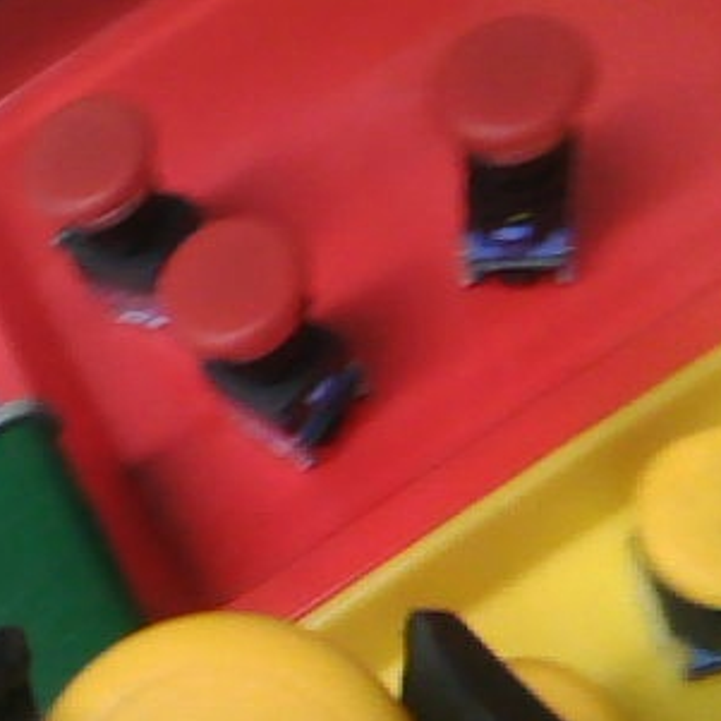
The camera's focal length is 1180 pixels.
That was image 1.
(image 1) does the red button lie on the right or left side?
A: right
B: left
A
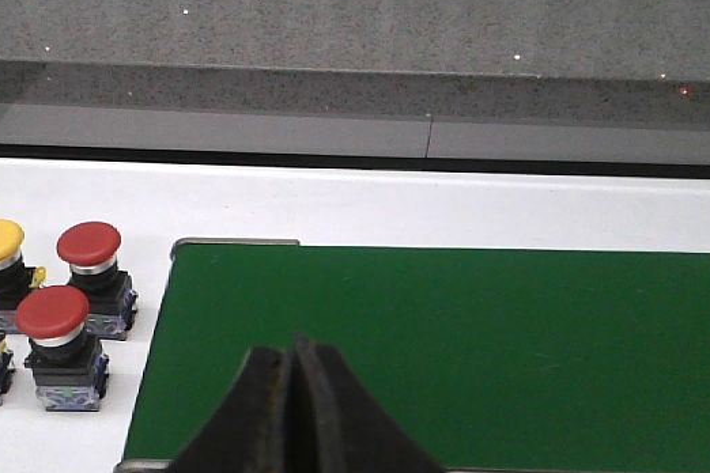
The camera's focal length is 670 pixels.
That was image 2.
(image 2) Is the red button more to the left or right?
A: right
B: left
B
